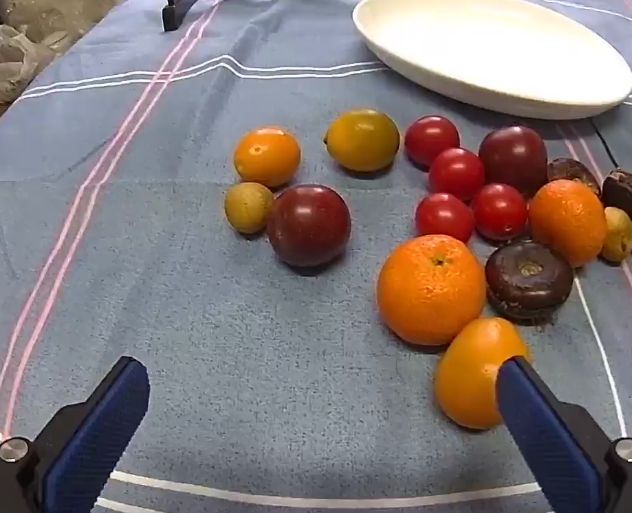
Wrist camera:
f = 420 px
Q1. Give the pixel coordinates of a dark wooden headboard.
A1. Not visible.

Q2. smooth orange fruit visible? Reply YES or NO.
A2. YES.

Q3. distance from the surface at <246, 498> to the surface at <416, 289>?
A3. 0.10 m.

Q4. closest to cam between the surface at <192, 433> and the surface at <203, 91>?
A4. The surface at <192, 433>.

